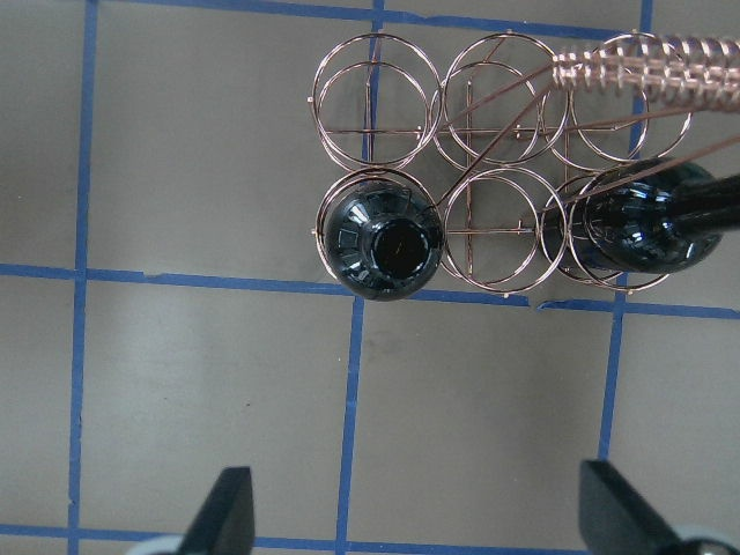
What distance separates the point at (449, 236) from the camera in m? The camera is 0.48m from the point at (449, 236).
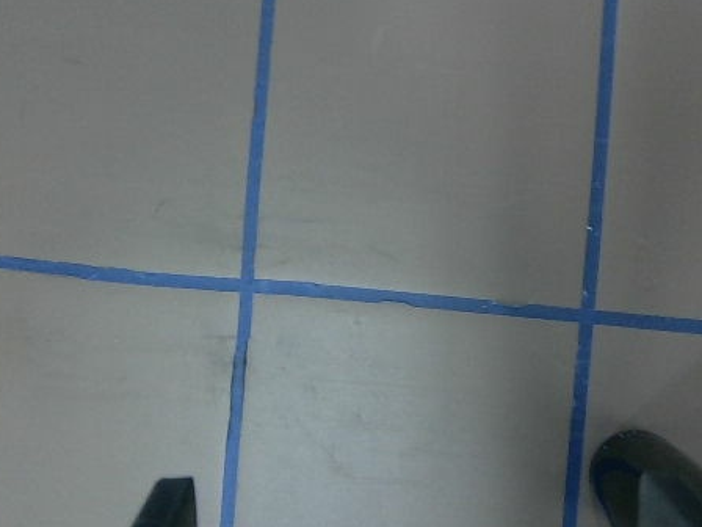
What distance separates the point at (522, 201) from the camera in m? The camera is 0.50m from the point at (522, 201).
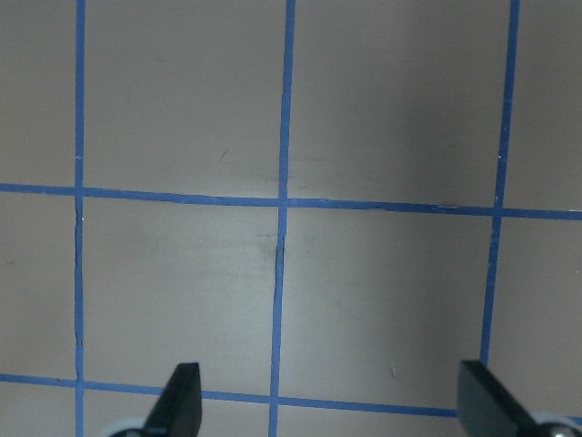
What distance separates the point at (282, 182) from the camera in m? The camera is 0.48m from the point at (282, 182).
